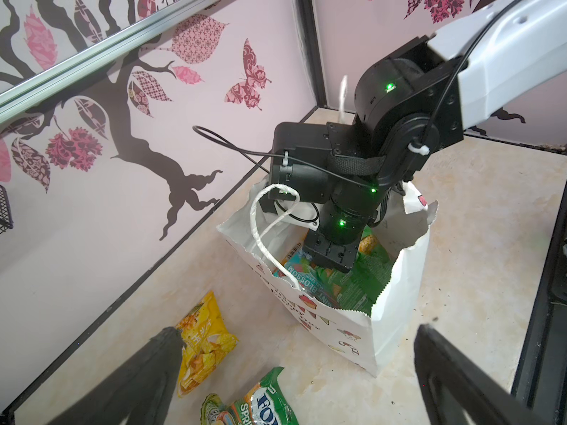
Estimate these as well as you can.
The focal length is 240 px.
Query: Which half of the picture would contain the part of the white paper bag @ <409, 209>, right or left, after a flip that keeps the left and right edges where they are?
Result: right
Query: Which of the green packet @ <263, 410> or the yellow packet @ <208, 340> has the larger y coordinate if y increases downward in the image?
Result: the green packet
